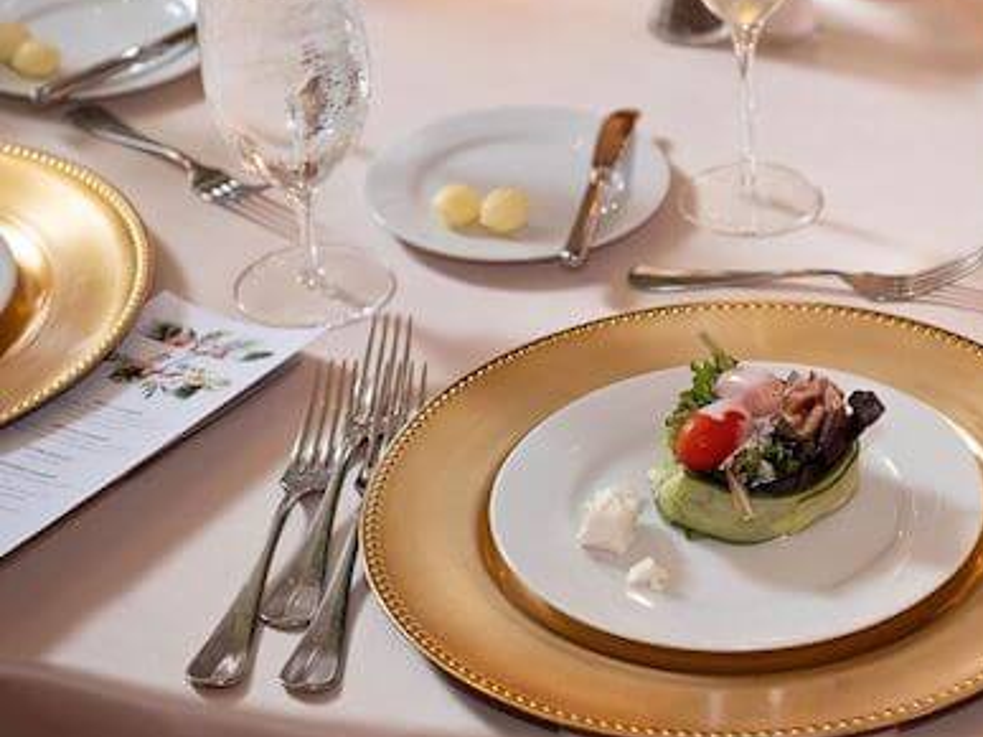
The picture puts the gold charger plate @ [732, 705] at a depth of 1.31 m.
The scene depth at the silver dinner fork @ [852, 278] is 1.62 m.
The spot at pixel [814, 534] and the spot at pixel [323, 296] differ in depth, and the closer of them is the spot at pixel [814, 534].
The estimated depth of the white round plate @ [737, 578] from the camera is 1.37 m.
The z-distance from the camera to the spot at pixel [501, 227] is 1.66 m.
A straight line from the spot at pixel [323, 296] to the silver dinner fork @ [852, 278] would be 0.27 m long.
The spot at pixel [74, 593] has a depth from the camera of 1.40 m.
